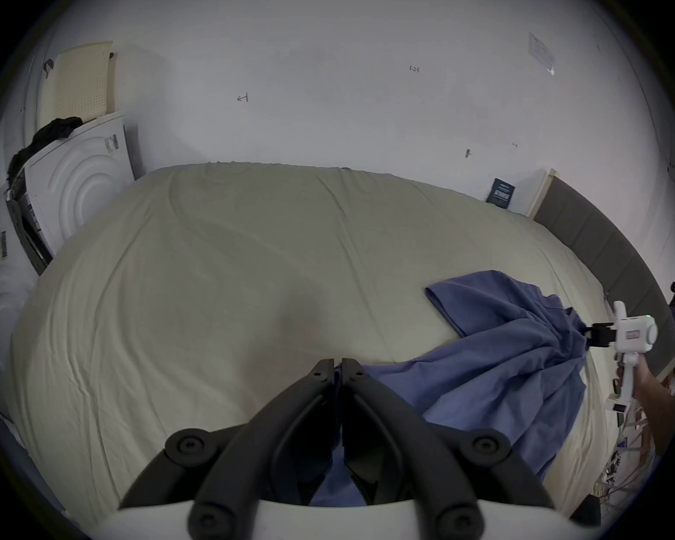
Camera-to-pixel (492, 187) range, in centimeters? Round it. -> 84 cm
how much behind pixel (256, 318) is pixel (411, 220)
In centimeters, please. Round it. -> 25 cm
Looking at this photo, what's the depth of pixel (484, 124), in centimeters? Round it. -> 63 cm
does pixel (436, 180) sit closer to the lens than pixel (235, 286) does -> no
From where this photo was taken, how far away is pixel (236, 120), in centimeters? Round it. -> 65 cm
